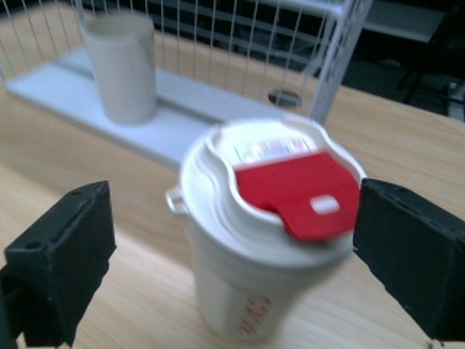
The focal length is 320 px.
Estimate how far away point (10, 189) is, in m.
0.317
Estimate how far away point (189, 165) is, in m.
0.154
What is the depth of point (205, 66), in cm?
50.7
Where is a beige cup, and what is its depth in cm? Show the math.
Location: (121, 66)
Opposite edges: (92, 68), (154, 65)
Size in pixels = sqrt((154 - 92)**2 + (68 - 65)**2) = 62 px
True size ~ 6.4 cm
Distance from the camera = focal length * true size / size in pixels = 320 * 6.4 / 62 = 33.0 cm
